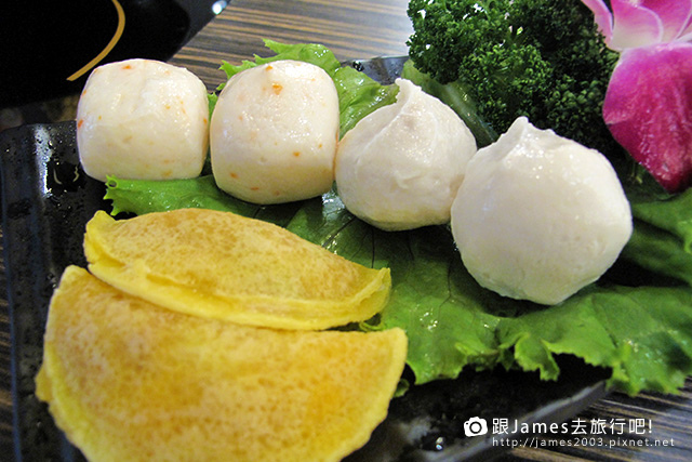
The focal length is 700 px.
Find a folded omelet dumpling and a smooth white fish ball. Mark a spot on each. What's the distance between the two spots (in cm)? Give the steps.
Folded omelet dumpling: at (231, 269), depth ~ 14.4 cm
Smooth white fish ball: at (539, 215), depth ~ 14.6 cm
Difference in the image plane ~ 6.4 cm
Depth difference = 14.6 - 14.4 = 0.2 cm
Distance = sqrt(difference in the image plane**2 + depth difference**2) = sqrt(6.4**2 + 0.2**2) = 6.4 cm
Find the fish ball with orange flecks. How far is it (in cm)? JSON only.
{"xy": [276, 133], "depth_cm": 17.3}
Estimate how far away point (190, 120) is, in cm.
18.5
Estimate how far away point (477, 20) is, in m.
0.188
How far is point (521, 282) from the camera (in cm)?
15.3
